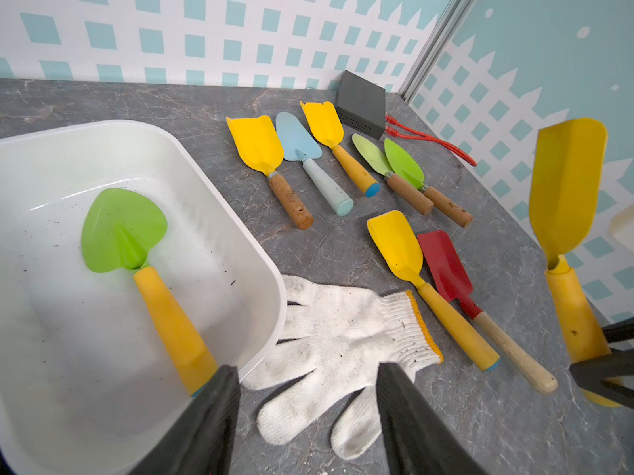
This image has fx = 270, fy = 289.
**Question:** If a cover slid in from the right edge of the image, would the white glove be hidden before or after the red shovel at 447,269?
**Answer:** after

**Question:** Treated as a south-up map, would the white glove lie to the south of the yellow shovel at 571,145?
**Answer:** no

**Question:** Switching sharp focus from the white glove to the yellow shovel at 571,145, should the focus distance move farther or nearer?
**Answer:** nearer

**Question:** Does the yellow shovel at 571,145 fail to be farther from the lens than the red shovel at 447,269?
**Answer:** yes

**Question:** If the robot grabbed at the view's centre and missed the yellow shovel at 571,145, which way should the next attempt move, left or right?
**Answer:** right

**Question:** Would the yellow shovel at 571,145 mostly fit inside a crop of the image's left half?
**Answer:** no

